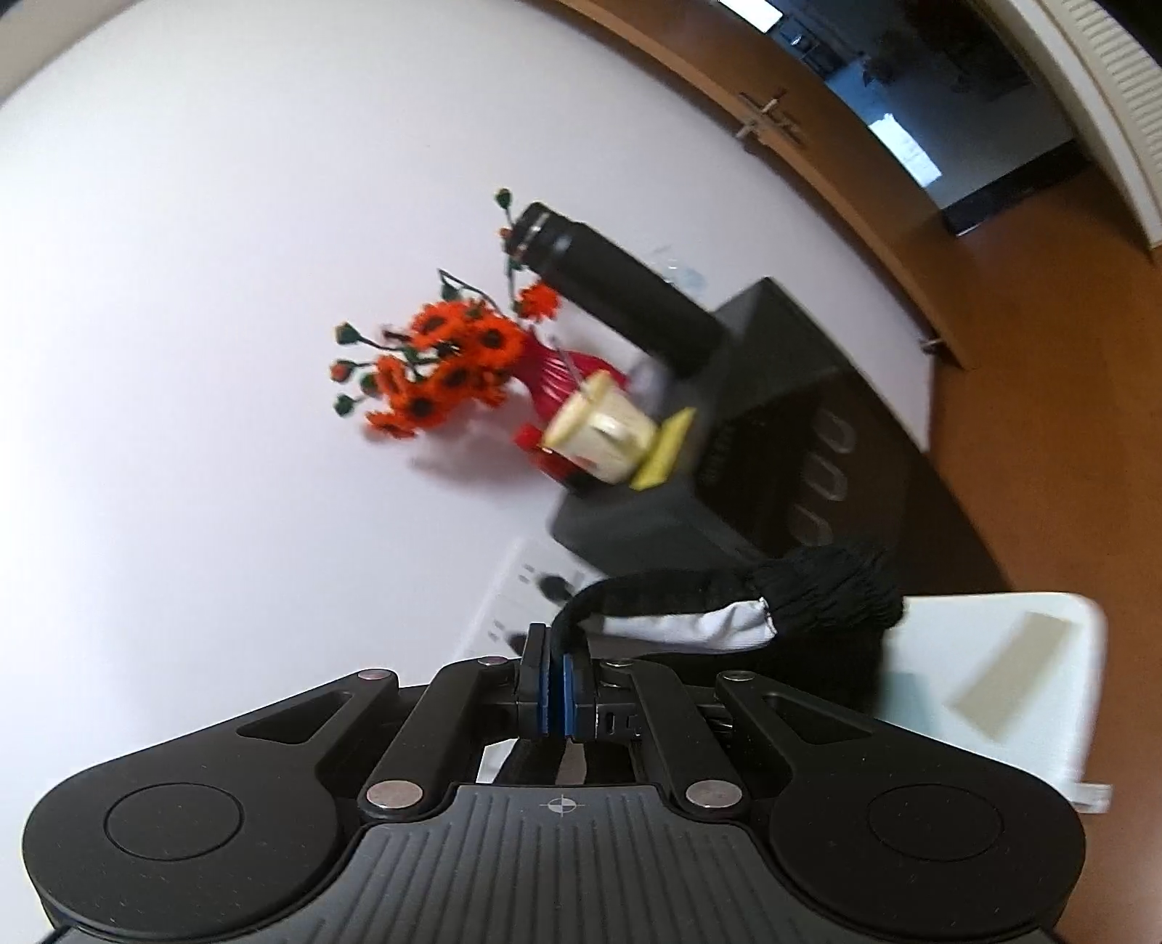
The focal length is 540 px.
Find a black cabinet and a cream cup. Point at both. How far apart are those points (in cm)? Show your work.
Black cabinet: pixel (785, 451), depth: about 49.5 cm
Cream cup: pixel (598, 429), depth: about 49.4 cm
Offset across the image: about 18.5 cm
Depth offset = 49.5 - 49.4 = 0.1 cm
Straight-line distance = sqrt(offset across the image^2 + depth offset^2) = sqrt(18.5^2 + 0.1^2) = 18.5 cm
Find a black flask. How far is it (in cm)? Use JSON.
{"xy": [618, 284], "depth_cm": 51.3}
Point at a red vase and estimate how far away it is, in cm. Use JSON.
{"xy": [547, 374], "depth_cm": 60.9}
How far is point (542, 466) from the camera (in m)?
0.61
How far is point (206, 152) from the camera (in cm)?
57.7
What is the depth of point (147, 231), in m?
0.54
